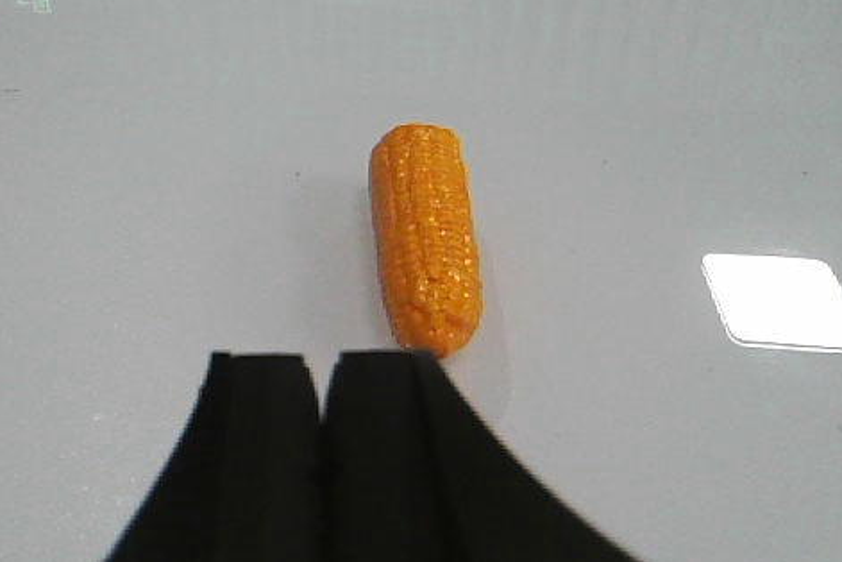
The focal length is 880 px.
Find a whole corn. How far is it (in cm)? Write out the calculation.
Pixel: (419, 192)
Opposite edges: (377, 246), (473, 233)
Size in pixels = sqrt((473 - 377)^2 + (246 - 233)^2) = 97 px
True size ≈ 3.9 cm
Depth = focal length * true size / size in pixels = 880 * 3.9 / 97 = 35.4 cm
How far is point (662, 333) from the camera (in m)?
0.35
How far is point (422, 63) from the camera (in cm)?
56.3
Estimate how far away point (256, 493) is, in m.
0.09
